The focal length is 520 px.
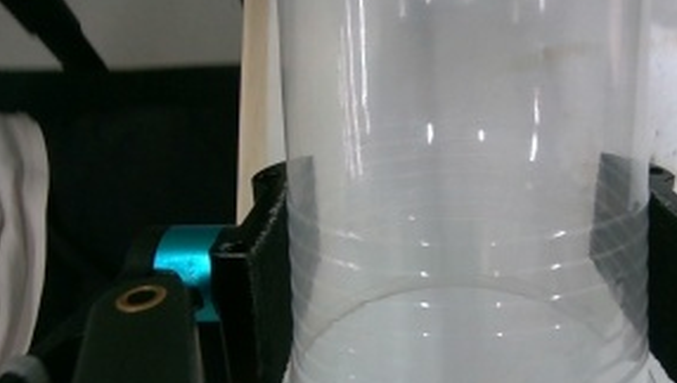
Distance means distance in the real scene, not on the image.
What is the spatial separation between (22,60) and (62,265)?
877 millimetres

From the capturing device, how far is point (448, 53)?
0.061 meters

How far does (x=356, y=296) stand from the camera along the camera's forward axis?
0.234 feet

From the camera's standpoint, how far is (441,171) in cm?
6.3

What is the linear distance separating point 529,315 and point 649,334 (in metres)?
0.028

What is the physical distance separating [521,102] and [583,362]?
0.118 ft

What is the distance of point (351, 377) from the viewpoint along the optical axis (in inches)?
2.86

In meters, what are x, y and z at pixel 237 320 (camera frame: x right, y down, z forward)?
(-0.013, 0.018, 0.074)

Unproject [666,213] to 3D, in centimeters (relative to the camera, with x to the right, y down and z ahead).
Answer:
(4.9, 0.3, 7.1)

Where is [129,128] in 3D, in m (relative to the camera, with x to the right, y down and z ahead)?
(-0.172, -0.053, 0.451)

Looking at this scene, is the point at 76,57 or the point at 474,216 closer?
the point at 474,216

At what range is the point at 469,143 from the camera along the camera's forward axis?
62 mm

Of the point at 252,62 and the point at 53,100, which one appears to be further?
the point at 53,100

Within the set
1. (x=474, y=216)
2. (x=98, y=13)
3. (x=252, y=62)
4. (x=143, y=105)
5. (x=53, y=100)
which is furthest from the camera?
(x=98, y=13)

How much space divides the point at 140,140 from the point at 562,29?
43.0cm

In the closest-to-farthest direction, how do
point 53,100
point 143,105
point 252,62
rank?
point 252,62
point 143,105
point 53,100

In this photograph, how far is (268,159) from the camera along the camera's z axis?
0.244 meters

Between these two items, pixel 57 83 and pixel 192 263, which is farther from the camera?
pixel 57 83

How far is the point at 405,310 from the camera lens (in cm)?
6.8

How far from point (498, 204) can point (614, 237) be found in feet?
0.059

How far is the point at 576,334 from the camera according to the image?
0.065 metres

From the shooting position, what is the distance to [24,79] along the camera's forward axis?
0.559m

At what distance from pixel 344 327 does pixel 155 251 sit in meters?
0.029
